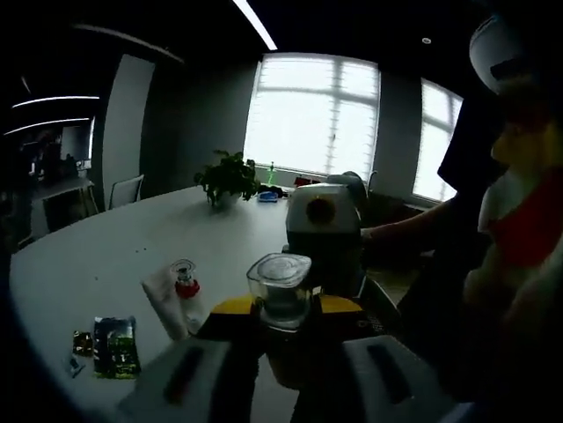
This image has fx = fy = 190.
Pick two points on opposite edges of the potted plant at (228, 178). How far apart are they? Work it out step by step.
Physical size ≈ 31.6 cm
Edge pixels: (210, 203), (243, 160)
Size in pixels = √((243 − 210)² + (203 − 160)²) = 54 px
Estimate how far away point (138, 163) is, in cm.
223.0
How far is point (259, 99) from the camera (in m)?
2.33
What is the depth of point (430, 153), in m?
1.93
